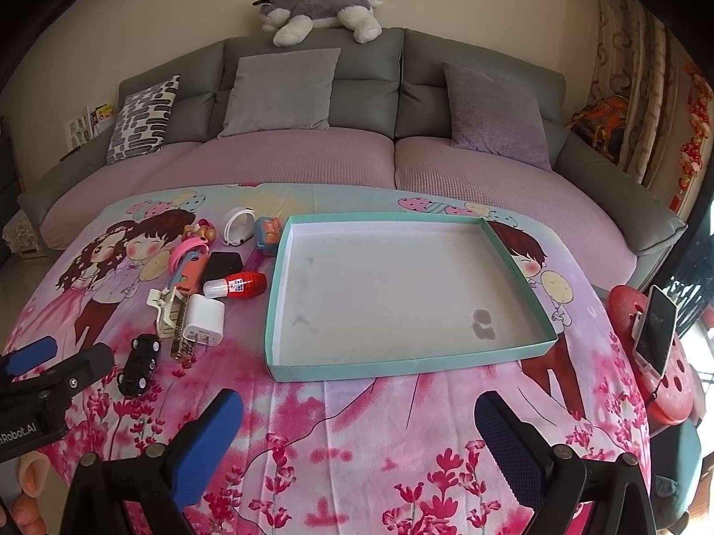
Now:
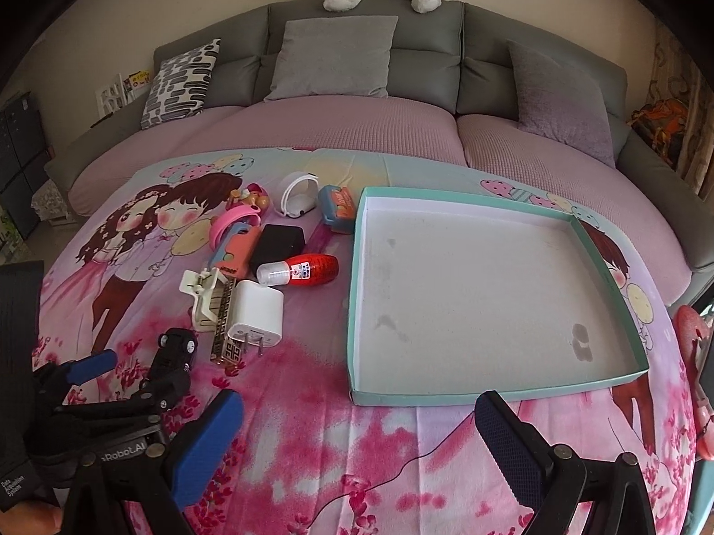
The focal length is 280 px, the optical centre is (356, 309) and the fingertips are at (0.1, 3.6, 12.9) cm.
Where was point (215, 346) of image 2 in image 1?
[174, 345]
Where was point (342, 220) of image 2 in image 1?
[270, 245]
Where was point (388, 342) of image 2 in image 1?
[301, 335]
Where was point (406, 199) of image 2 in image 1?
[324, 223]
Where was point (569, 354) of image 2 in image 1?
[469, 334]
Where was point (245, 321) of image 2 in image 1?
[195, 323]
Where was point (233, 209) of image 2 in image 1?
[187, 241]
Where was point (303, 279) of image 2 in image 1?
[238, 291]
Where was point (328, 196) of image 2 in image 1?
[261, 226]
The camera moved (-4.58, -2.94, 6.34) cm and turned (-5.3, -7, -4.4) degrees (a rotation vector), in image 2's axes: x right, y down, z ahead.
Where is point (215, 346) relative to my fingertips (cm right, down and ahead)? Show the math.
In image 1: (174, 345)
Lens distortion: significant, but it mostly cancels in the depth
With the camera's turn undone = (174, 345) rotated by (5.3, 7, 4.4) degrees = (219, 306)
Shift in y = 306 - 346 = -40 px
Pixels from centre = 306 - 309 = -3 px
Depth = (focal length * move down - pixels from centre * move ahead) / shift = (280 * (-2.94) - (-3) * 6.34) / (-40) = (-823.2 - (-19.02)) / (-40) = -804.18 / (-40) = 20.1 cm
Right of the camera: about -11.2 cm
Down from the camera: about 2.9 cm
From the fingertips = (right, down, depth) - fingertips = (-11.2, 2.9, 20.1) - (0.1, 3.6, 12.9) = (-11.3, -0.7, 7.2) cm
Would closing now pinch that exact spot? no
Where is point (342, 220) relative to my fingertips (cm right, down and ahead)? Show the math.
In image 1: (270, 245)
Lens distortion: too large to triangulate
Estimated depth: about 27.7 cm
Right of the camera: about -1.5 cm
Down from the camera: about -9.2 cm
From the fingertips = (right, down, depth) - fingertips = (-1.5, -9.2, 27.7) - (0.1, 3.6, 12.9) = (-1.6, -12.8, 14.8) cm
Would closing now pinch that exact spot? no
